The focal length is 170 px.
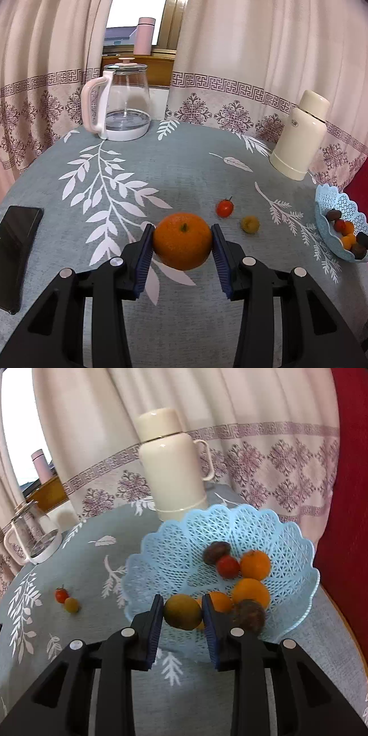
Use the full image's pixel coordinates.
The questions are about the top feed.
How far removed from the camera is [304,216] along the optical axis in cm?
29.9

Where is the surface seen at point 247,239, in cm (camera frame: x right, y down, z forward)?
(9.5, 8.3, 24.1)

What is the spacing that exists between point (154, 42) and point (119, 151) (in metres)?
0.56

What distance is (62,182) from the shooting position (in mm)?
251

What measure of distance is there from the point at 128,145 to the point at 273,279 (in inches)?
15.51

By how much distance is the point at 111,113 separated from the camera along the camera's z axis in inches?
14.94

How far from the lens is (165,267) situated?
188 millimetres

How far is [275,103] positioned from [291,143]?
0.923 feet

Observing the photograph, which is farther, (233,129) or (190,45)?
(233,129)

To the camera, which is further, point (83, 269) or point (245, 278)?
point (83, 269)

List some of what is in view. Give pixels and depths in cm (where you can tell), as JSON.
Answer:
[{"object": "blue lattice basket", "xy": [325, 198], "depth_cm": 31.9}, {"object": "cherry tomato", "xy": [224, 208], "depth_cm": 25.8}, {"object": "glass kettle", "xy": [124, 107]}, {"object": "cream flask", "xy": [300, 136], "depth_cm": 36.2}, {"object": "small yellow-green fruit", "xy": [250, 224], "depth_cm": 24.1}, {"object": "dark phone", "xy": [10, 255]}]

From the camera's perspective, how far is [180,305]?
15.4cm

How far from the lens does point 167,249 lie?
100 millimetres

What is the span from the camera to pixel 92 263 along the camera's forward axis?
0.552 ft

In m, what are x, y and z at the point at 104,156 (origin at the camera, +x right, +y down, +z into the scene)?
(-0.166, -0.058, 0.336)

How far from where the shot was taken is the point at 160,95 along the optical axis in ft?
1.85

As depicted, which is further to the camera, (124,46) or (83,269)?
(124,46)

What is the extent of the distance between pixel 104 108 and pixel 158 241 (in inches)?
14.30
